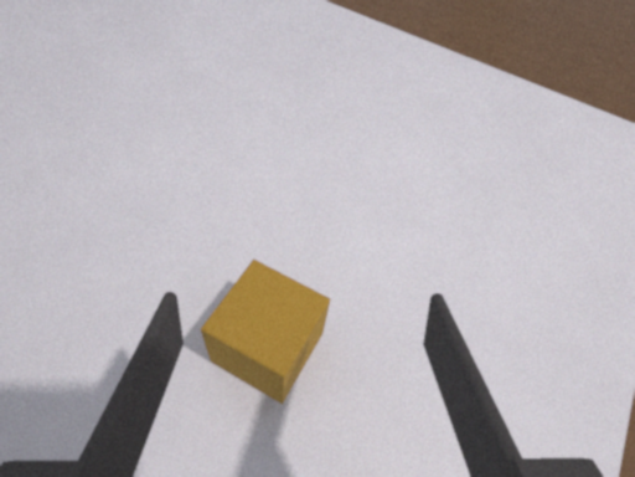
**Work out whether the spot at pixel (x=73, y=430) or the spot at pixel (x=217, y=68) is the more distant one.**
the spot at pixel (x=217, y=68)

**Depth comparison between the block at (x=266, y=329) and the spot at pixel (x=51, y=208): which is farther?**
the spot at pixel (x=51, y=208)

**what depth is the spot at pixel (x=295, y=80) at
In cm, please. No need to be exact.**
~37 cm

**Between the spot at pixel (x=345, y=61) and the spot at pixel (x=117, y=206), which is further from where the shot was taken?**
the spot at pixel (x=345, y=61)

**At what distance from the camera does the spot at pixel (x=323, y=436) appear? In cm, please. No need to be exact.**
~22 cm

